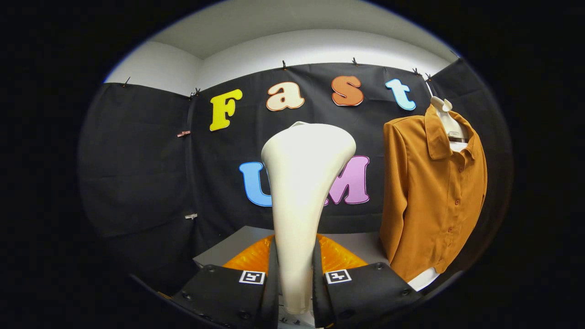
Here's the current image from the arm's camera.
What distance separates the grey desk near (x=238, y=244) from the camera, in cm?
That's 44.7 cm.
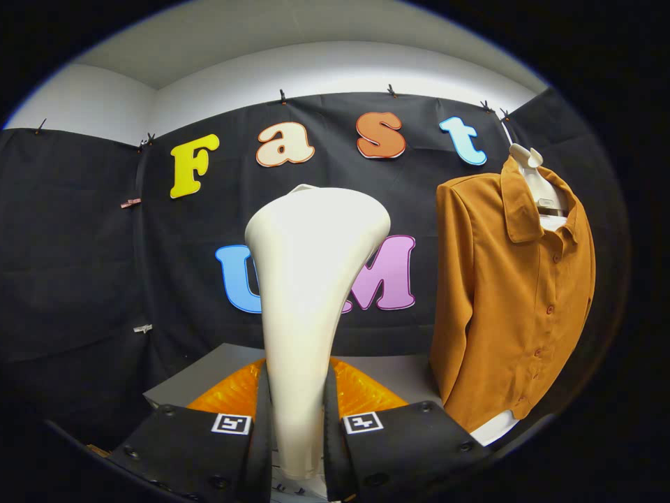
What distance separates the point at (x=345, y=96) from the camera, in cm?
That's 80.1 cm.
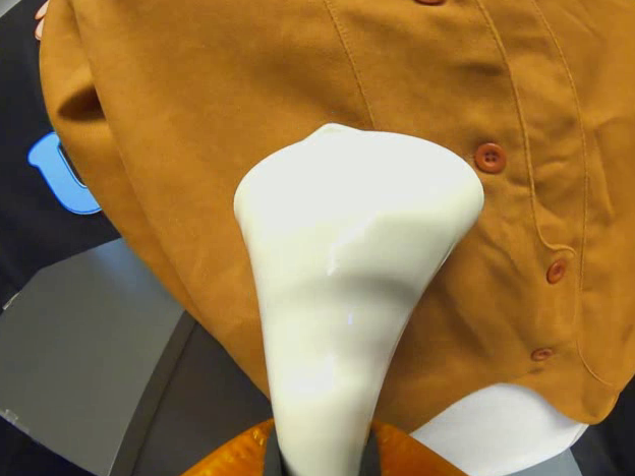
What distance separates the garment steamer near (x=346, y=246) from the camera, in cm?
That's 12.5 cm.
